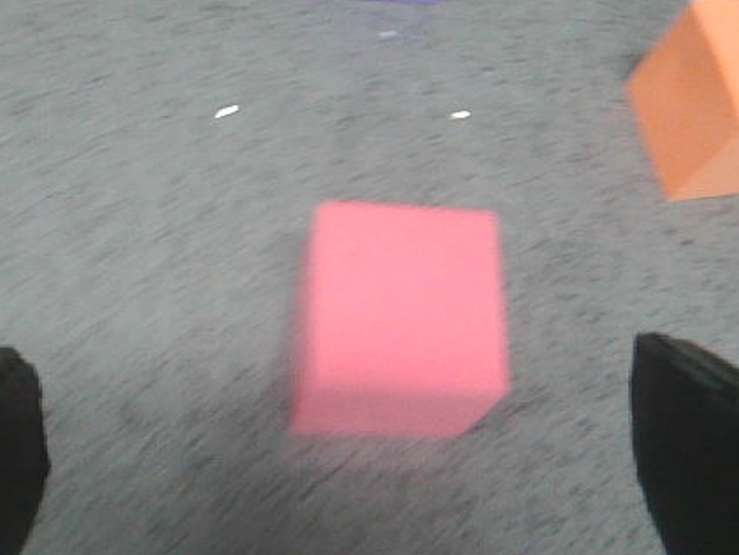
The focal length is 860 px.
Query: Assess if point (227, 343) is at a larger distance from the camera than point (643, 150). Return a boolean.
Result: false
Query: Assess if point (632, 111) is at a larger distance from the camera than point (251, 318). Return a boolean.
Result: true
Query: At what distance from the camera does point (725, 223) appear? Answer in cm.
Result: roughly 37.6 centimetres
